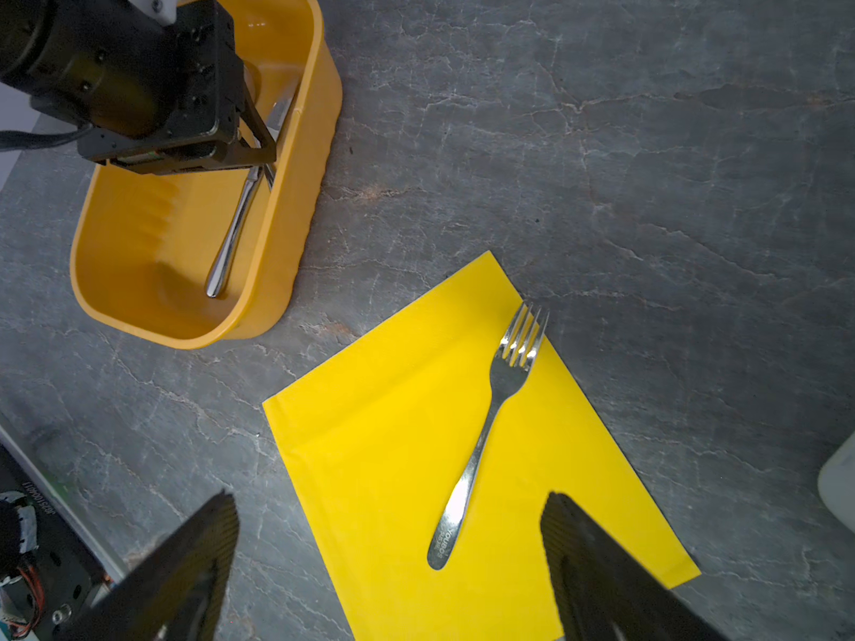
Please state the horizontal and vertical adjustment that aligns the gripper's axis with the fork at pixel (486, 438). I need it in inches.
2.5 right, 3.3 down

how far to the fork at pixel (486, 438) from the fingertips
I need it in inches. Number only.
5.9

